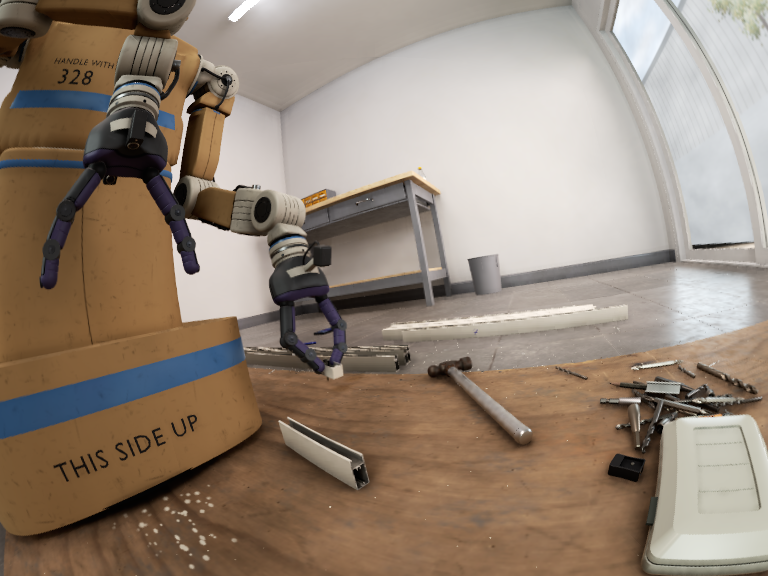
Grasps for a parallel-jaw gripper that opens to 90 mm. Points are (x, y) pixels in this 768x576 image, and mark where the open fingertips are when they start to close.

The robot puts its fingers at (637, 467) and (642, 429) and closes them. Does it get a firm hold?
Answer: No

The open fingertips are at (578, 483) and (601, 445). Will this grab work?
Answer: No

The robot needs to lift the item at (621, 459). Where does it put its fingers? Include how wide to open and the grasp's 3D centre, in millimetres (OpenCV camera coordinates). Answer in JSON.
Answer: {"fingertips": [[615, 494], [632, 450]], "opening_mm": 68, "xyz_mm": [218, 165, 165]}

